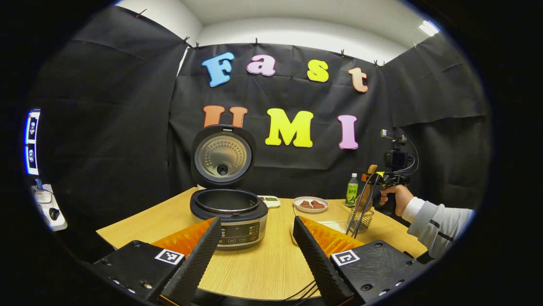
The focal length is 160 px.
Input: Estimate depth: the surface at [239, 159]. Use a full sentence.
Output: The surface at [239, 159] is at a depth of 52.4 cm.
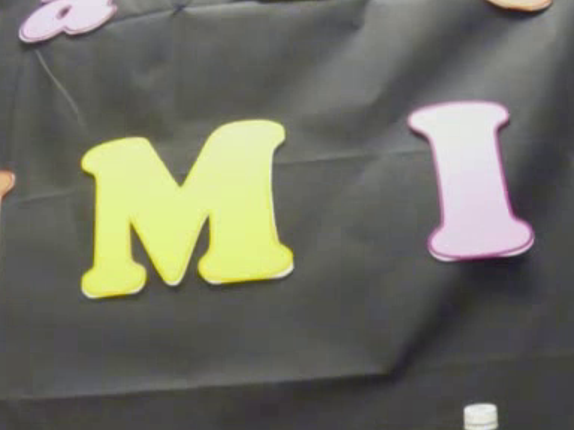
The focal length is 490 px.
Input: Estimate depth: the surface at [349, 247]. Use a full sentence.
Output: The surface at [349, 247] is at a depth of 74.7 cm.
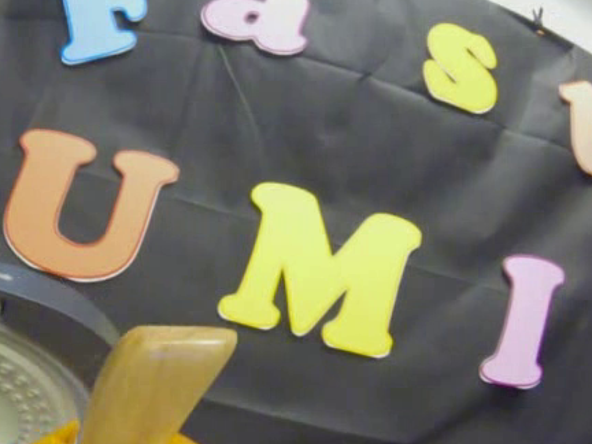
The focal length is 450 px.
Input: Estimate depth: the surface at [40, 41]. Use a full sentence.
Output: The surface at [40, 41] is at a depth of 76.5 cm.
